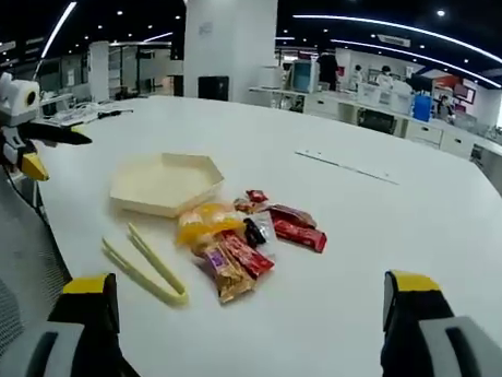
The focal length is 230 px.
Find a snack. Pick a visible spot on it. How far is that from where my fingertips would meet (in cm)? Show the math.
Where the fingertips would meet: pixel (270, 269), depth: about 12.8 cm
Snack: pixel (314, 238), depth: about 29.4 cm
Forward = object depth - fingertip depth = 29.4 - 12.8 = 16.6 cm
Right of the fingertips: about 7.4 cm
Down from the fingertips: about 2.9 cm
Straight-line distance = sqrt(forward^2 + right^2 + down^2) = sqrt(16.6^2 + 7.4^2 + 2.9^2) = 18.4 cm
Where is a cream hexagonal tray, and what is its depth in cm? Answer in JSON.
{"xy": [166, 184], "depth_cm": 41.8}
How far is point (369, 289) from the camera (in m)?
0.223
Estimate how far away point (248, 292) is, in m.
0.225
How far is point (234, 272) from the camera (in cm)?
22.8
